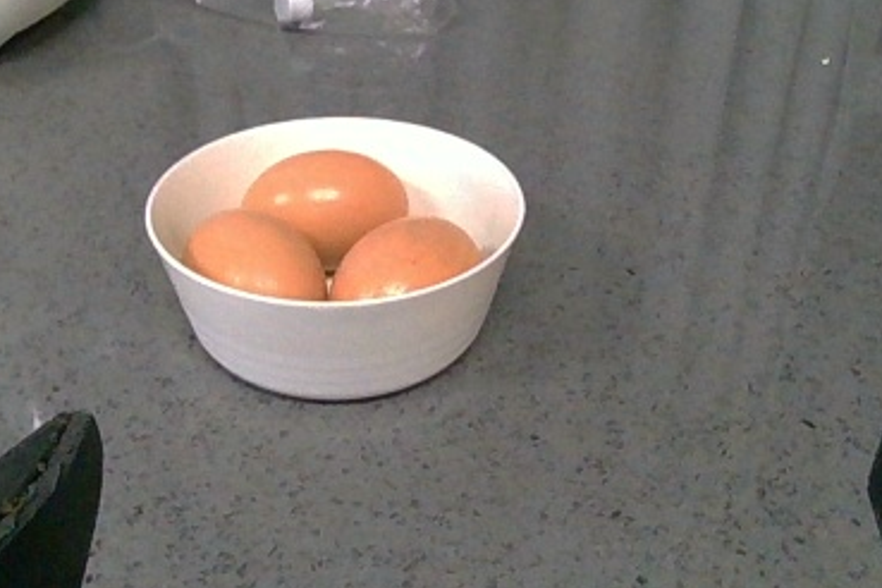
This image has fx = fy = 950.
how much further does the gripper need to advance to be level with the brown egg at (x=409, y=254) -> 16.6 centimeters
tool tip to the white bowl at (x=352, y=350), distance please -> 17.2 centimeters
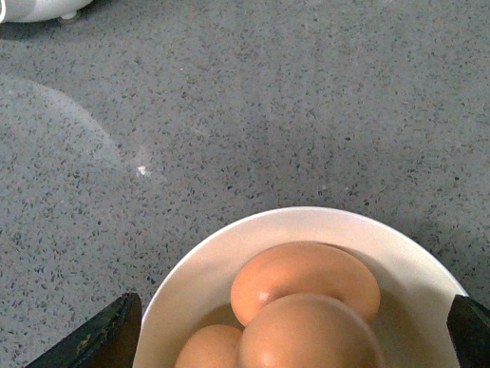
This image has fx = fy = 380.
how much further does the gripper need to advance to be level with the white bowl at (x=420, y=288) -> 3.1 centimeters
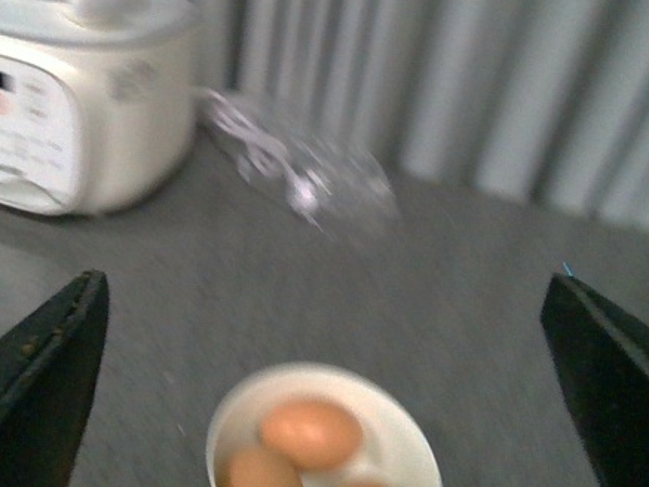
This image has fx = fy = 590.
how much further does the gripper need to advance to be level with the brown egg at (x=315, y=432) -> 12.5 centimeters
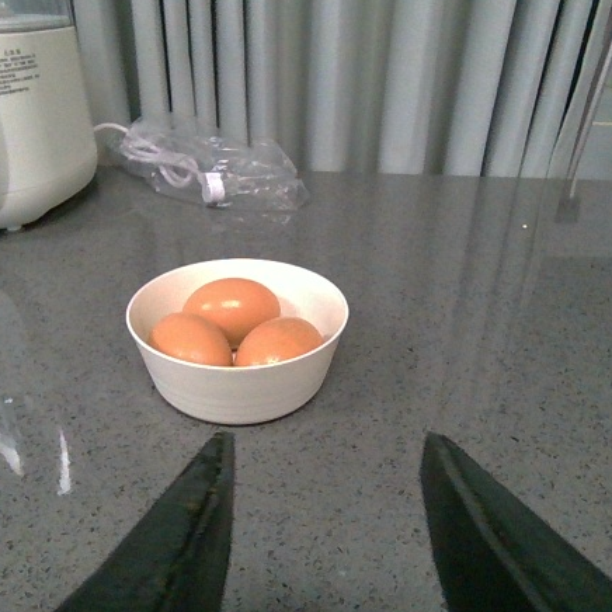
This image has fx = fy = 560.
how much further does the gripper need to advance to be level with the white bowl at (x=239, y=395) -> 14.0 centimeters
